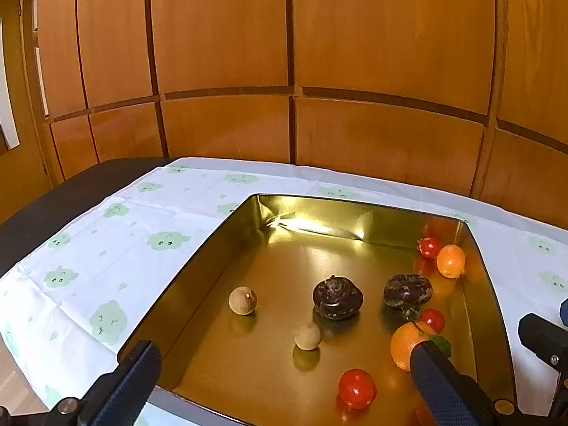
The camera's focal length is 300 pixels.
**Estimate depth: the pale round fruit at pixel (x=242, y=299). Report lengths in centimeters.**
26.7 cm.

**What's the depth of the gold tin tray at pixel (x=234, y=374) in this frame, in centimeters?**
23.0 cm.

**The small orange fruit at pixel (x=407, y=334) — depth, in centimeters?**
21.3 cm.

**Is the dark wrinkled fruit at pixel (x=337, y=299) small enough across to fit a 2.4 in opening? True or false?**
True.

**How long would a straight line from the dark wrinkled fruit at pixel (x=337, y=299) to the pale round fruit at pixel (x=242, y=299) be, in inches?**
3.3 in.

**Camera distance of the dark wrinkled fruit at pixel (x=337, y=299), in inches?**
10.2 in.

